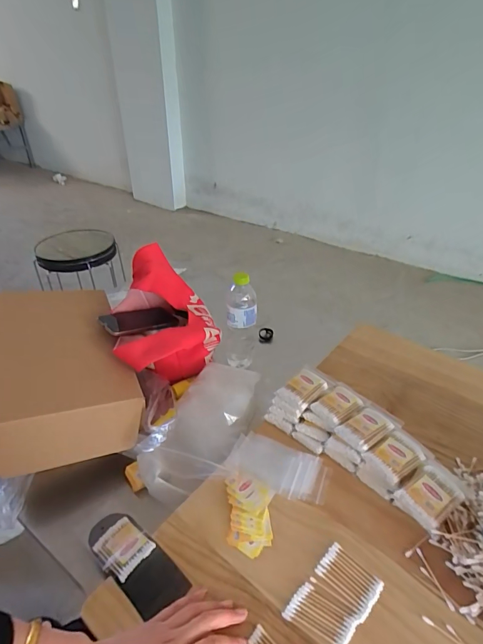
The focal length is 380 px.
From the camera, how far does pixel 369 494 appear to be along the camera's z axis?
57.6 centimetres

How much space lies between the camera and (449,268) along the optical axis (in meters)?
2.107

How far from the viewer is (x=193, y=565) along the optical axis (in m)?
0.494

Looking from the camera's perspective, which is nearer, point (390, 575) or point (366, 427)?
point (390, 575)

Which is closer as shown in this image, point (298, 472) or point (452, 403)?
point (298, 472)

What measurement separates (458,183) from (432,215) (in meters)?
0.220

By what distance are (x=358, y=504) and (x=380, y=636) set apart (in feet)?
0.521

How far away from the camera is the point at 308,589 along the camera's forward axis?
0.467m

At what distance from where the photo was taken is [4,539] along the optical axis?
100.4cm

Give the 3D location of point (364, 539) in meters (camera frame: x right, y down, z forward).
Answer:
(0.167, 0.295, 0.520)

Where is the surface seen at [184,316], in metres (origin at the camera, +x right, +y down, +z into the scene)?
(-0.130, -0.012, 0.880)

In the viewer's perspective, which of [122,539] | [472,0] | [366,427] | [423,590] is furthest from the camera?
[472,0]

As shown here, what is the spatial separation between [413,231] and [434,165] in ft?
1.485

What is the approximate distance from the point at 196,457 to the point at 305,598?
0.236 m

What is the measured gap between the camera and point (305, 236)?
2.672m

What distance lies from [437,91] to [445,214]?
0.687 metres

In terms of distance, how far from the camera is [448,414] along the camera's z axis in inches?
27.26

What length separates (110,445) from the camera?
25.39 inches

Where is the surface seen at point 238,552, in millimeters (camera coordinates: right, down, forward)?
(-5, 303, 504)

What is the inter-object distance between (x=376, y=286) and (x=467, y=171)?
691 millimetres

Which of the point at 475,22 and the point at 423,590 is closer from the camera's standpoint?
the point at 423,590

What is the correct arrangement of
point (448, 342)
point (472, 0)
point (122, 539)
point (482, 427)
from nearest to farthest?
point (122, 539)
point (482, 427)
point (472, 0)
point (448, 342)

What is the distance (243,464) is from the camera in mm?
605
